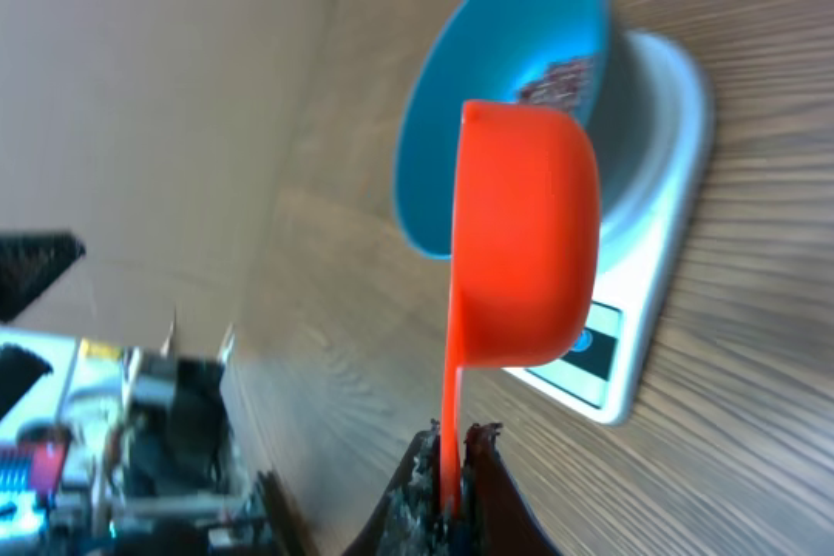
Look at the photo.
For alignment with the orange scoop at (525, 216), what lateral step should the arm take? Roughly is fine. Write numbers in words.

Right: one centimetre.

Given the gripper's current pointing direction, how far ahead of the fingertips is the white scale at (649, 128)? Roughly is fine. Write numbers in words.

Eighteen centimetres.

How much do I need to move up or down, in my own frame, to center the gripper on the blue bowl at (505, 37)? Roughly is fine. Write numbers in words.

Up: eight centimetres.

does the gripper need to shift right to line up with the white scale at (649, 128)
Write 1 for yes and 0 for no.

1

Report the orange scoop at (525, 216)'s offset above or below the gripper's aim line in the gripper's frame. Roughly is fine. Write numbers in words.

Up: four centimetres.

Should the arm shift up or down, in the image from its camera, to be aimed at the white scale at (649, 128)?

Up.

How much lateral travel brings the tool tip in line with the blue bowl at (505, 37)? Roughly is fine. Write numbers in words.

Right: two centimetres.

